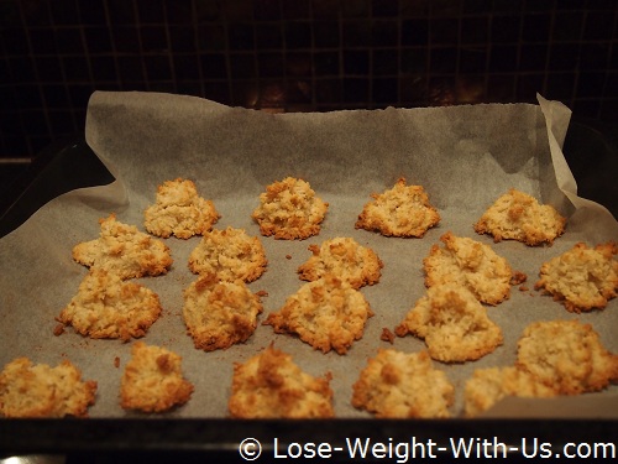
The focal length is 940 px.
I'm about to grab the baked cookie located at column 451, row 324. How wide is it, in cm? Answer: about 5.0 cm
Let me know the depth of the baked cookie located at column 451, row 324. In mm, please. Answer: about 487 mm
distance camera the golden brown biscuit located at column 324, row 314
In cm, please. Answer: about 49.7 cm
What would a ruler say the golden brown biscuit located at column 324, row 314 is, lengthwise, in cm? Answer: about 5.6 cm
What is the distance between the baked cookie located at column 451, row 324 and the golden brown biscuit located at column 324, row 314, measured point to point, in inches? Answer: about 2.6 in
